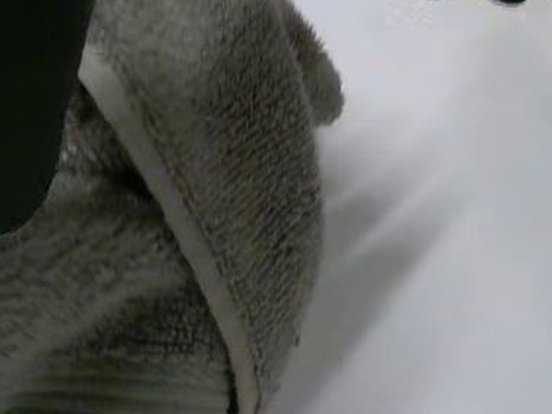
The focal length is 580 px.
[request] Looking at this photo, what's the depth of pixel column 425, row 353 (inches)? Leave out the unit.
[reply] 9.5
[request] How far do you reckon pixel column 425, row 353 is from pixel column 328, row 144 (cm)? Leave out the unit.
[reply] 11.0
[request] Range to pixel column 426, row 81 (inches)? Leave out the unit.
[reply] 13.8
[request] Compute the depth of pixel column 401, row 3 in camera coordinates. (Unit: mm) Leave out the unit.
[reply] 398
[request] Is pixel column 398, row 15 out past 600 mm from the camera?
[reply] no
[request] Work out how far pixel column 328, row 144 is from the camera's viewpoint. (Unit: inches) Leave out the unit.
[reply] 11.3
